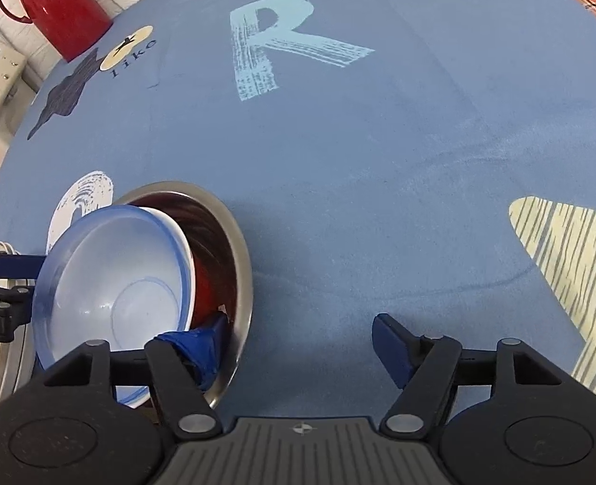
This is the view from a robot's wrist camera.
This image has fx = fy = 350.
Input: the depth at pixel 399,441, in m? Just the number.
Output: 0.05
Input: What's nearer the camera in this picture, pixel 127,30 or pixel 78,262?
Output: pixel 78,262
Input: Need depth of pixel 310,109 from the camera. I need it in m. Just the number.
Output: 0.24
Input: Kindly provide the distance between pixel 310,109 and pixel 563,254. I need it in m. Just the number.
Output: 0.19
